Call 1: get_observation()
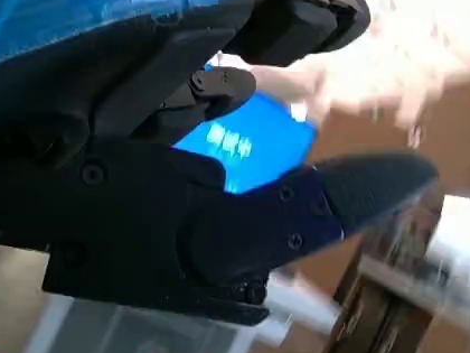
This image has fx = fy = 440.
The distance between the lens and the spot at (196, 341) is 1107 mm.
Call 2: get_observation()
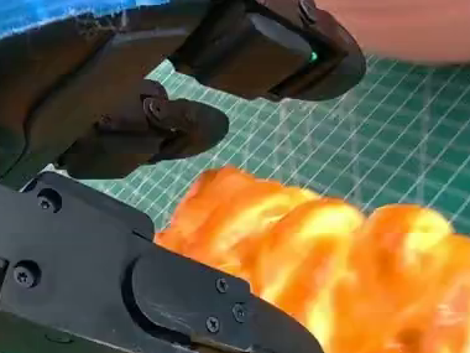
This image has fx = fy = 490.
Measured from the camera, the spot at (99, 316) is 71 mm away.
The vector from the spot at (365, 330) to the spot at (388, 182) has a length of 89 mm.
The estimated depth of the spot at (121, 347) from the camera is 72 mm.
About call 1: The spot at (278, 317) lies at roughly 1046 mm from the camera.
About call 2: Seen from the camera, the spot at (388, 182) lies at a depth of 199 mm.
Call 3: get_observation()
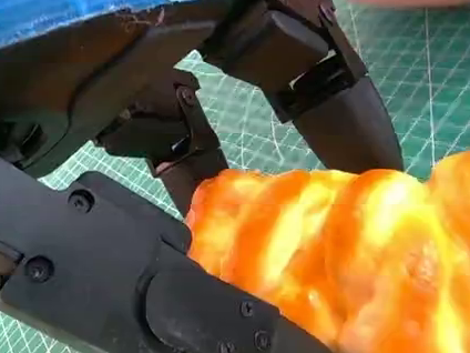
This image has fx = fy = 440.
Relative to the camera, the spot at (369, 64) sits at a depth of 226 mm.
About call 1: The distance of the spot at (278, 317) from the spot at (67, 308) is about 532 mm.
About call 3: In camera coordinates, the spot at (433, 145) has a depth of 175 mm.
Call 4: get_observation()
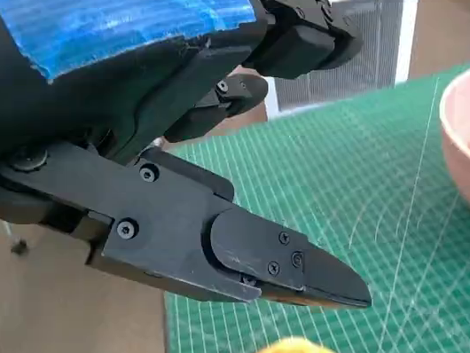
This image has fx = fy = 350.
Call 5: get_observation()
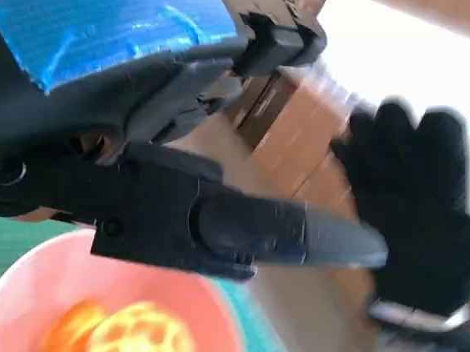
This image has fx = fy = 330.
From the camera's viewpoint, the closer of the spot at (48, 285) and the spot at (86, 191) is the spot at (86, 191).
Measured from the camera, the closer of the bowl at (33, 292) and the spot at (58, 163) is the spot at (58, 163).
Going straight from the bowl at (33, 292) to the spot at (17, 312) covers 19 mm.
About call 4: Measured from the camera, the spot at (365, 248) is 311 mm away.
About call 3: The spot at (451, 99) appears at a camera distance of 185 mm.
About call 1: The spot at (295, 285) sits 1172 mm from the camera.
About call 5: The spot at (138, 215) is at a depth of 80 mm.
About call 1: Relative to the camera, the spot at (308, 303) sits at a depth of 1063 mm.
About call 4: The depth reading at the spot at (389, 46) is 1070 mm.
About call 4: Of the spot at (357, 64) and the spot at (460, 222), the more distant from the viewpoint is the spot at (357, 64).
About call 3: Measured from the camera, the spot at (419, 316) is 93 mm away.
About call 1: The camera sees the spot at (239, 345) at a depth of 1098 mm.
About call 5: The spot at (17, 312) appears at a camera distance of 235 mm.
